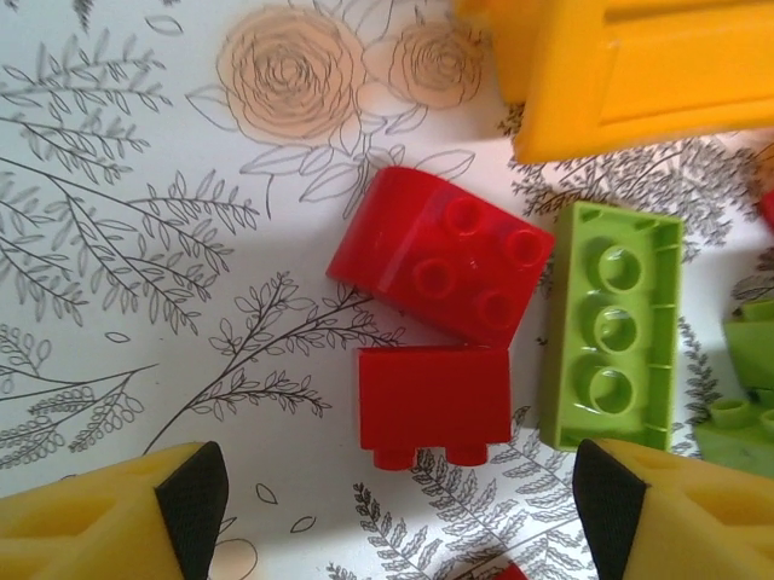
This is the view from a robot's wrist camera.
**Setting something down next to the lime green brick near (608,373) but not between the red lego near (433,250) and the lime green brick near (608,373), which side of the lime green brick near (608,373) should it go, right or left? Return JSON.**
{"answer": "right"}

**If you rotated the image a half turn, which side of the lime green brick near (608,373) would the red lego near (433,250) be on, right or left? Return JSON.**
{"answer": "right"}

